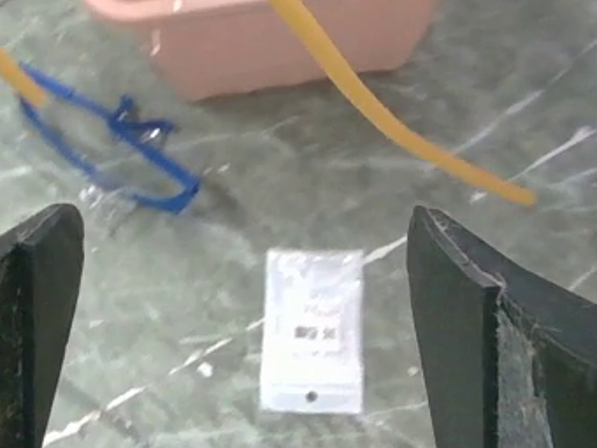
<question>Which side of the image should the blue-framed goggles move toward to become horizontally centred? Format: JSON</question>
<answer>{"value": "right"}</answer>
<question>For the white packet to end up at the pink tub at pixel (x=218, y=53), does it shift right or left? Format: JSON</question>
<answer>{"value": "left"}</answer>
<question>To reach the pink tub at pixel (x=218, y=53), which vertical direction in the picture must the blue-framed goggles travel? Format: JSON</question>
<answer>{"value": "up"}</answer>
